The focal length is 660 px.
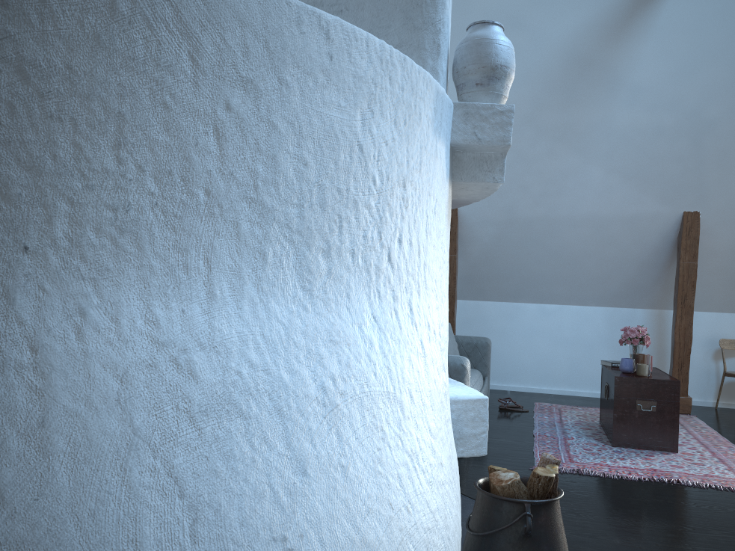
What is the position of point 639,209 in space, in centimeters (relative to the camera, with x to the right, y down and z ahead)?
(253, -61, 615)

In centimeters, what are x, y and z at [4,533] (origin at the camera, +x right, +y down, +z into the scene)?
(-48, 34, 88)

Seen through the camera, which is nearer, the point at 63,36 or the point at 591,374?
the point at 63,36

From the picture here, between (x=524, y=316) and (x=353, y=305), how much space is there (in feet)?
19.6

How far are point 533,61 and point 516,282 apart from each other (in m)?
2.39

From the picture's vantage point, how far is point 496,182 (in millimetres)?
2148

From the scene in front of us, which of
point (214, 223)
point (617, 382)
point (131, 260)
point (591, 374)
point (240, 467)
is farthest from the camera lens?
point (591, 374)

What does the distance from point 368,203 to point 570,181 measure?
5.02m

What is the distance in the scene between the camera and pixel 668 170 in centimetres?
585

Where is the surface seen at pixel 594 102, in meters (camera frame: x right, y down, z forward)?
(1.92, -1.47, 5.61)

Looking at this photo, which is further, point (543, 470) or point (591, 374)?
point (591, 374)

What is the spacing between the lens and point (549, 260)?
265 inches

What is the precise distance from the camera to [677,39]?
16.9 ft

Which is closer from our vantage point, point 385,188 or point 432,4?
point 385,188

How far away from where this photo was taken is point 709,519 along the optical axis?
313 cm

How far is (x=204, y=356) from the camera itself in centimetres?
114

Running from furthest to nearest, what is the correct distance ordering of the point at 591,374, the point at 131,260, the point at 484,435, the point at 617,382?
the point at 591,374
the point at 617,382
the point at 484,435
the point at 131,260

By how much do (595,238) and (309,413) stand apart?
5.76 meters

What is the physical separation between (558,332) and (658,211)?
1.66 meters

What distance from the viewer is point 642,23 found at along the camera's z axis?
202 inches

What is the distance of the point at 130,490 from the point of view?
963 millimetres

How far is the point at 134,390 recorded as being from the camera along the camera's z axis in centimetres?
105

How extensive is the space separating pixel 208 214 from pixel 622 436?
13.5 feet
